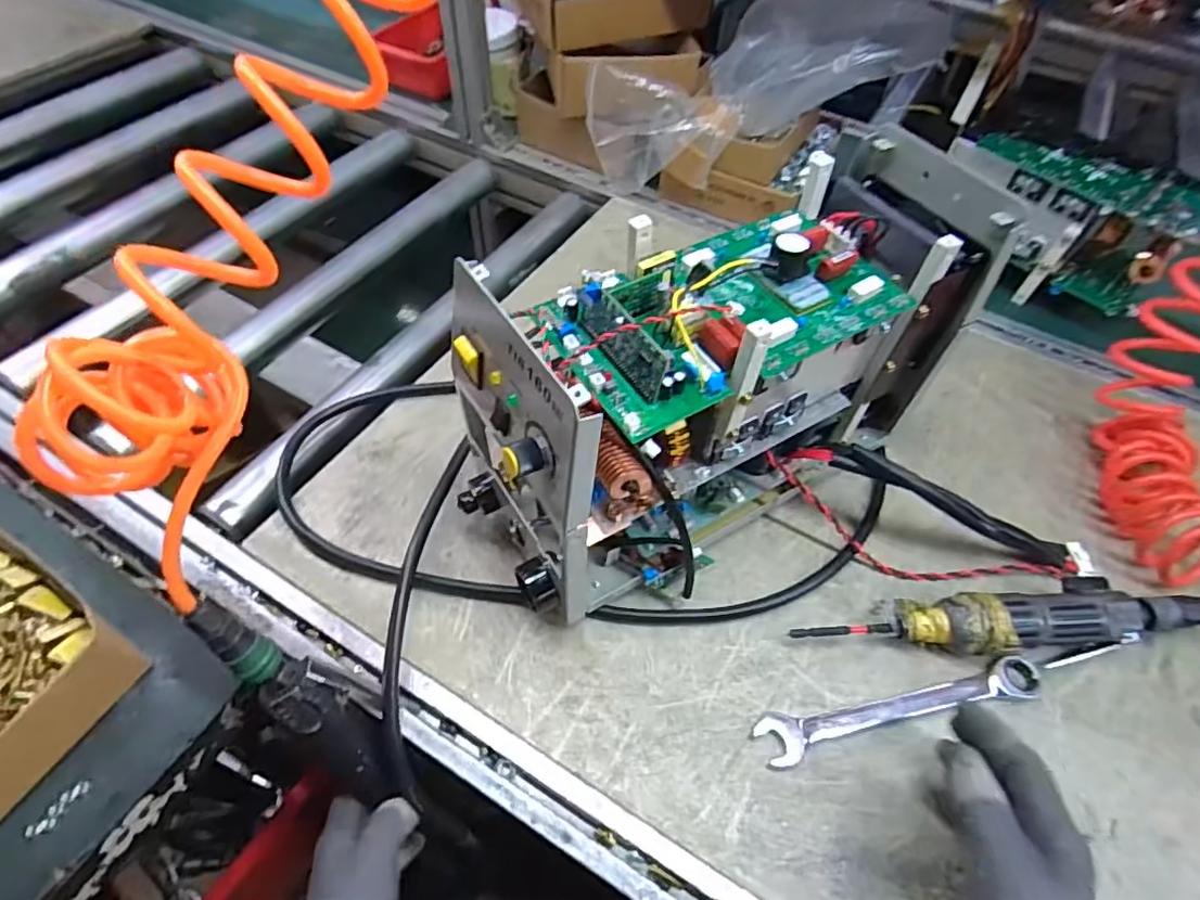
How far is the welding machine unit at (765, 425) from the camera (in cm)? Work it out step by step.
Opposite edges: (552, 368), (929, 368)
Actual size across the view: about 28.6 cm
Size in the image = 929 - 552 = 377 px
Focal length: about 630 px
Distance from the camera = focal length * actual size / size in the image = 630 * 28.6 / 377 = 47.8 cm
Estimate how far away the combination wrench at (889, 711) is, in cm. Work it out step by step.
Opposite edges: (751, 737), (1037, 668)
Actual size across the view: about 20.7 cm
Size in the image = sqrt((1037 - 751)^2 + (737 - 668)^2) = 294 px
Distance from the camera = focal length * actual size / size in the image = 630 * 20.7 / 294 = 44.4 cm
